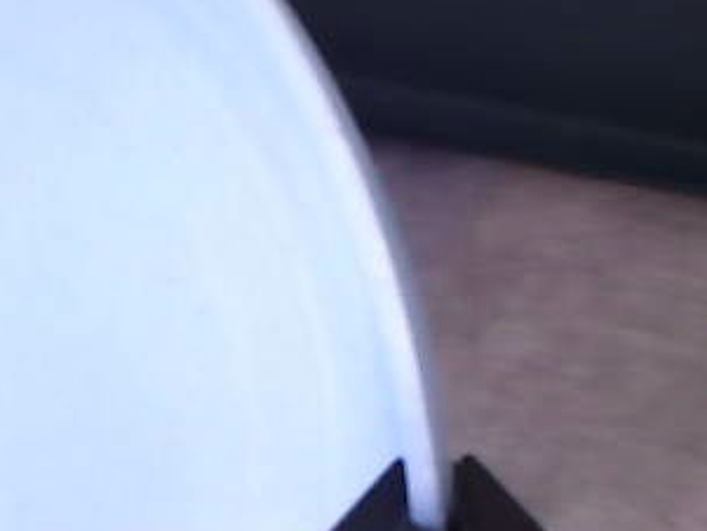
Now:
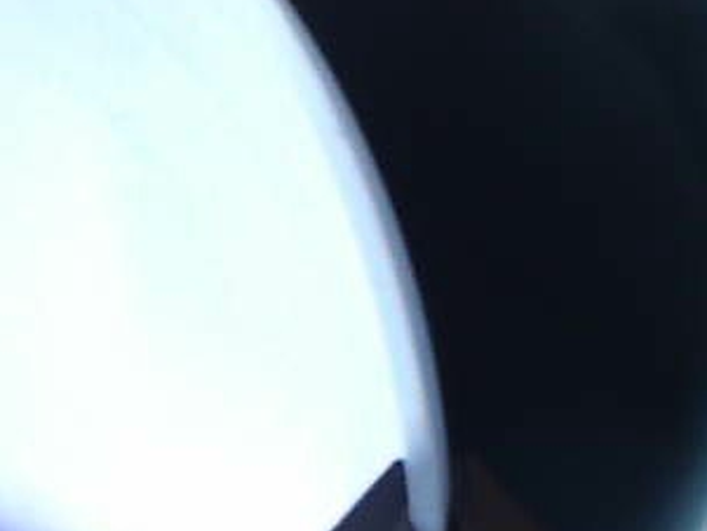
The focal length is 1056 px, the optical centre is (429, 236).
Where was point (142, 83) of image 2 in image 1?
out of view
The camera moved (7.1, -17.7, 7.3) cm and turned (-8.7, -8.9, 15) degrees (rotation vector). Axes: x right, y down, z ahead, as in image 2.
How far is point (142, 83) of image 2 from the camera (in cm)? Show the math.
Same point in image 1: out of view, so can't triangulate
Estimated depth ~ 14.8 cm
